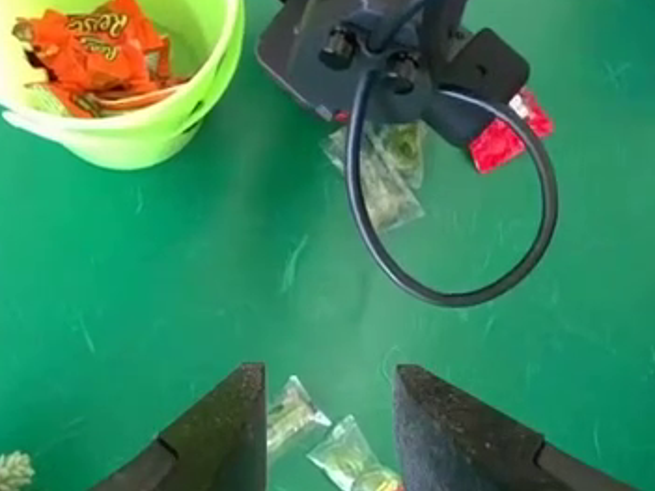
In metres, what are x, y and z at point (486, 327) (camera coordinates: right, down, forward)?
(0.106, 0.056, 0.416)

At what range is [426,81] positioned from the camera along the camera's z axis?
28.4 centimetres

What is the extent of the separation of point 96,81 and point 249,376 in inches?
12.39

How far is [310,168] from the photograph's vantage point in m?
0.42

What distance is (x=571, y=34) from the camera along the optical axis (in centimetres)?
47.4

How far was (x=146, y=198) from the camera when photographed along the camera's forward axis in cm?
39.5

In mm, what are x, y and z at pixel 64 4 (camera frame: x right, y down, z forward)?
(-162, -148, 368)

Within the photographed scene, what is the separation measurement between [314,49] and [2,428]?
0.29 m

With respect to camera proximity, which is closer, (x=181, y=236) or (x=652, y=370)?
(x=181, y=236)

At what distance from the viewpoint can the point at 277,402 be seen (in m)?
0.38

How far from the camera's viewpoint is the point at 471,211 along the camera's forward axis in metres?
0.43

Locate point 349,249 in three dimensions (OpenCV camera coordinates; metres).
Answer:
(0.014, 0.003, 0.411)

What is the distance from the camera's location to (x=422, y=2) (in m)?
0.26

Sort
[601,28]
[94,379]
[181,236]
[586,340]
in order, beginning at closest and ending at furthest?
[94,379], [181,236], [586,340], [601,28]

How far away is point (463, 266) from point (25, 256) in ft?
0.95

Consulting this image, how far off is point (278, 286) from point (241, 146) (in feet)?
0.33

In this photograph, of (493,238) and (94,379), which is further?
(493,238)

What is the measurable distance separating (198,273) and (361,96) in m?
0.17

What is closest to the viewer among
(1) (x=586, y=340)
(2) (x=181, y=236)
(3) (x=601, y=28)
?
(2) (x=181, y=236)

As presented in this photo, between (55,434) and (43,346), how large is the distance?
0.06 meters

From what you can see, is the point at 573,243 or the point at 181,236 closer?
the point at 181,236

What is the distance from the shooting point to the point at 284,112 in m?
0.42

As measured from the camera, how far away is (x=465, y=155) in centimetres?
43.9
